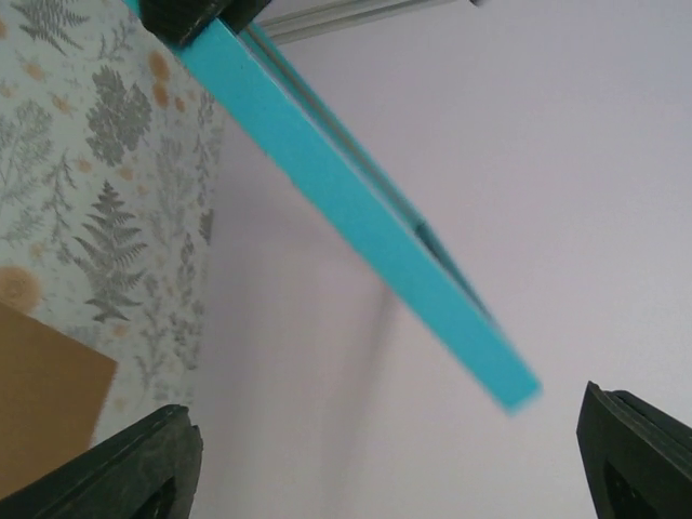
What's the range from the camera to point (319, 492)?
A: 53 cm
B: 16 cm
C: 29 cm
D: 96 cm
A
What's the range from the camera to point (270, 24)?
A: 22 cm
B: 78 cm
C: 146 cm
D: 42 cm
B
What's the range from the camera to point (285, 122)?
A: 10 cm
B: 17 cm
B
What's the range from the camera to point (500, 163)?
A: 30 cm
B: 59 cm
B
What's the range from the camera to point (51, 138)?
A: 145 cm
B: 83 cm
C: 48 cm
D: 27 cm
C
